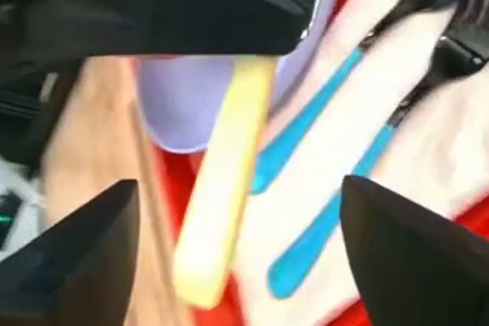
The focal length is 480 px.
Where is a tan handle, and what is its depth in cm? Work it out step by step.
Pixel: (222, 186)
Edges: (199, 173), (248, 185)
Size in pixels = √((248 − 199)² + (185 − 173)²) = 50 px
True size ≈ 1.3 cm
Depth = focal length × true size ÷ size in pixels = 480 × 1.3 ÷ 50 = 12.5 cm
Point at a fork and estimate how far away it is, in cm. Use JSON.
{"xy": [473, 36], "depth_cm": 19.6}
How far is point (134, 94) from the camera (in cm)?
54.6
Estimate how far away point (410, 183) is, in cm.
20.4
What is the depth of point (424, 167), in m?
0.200
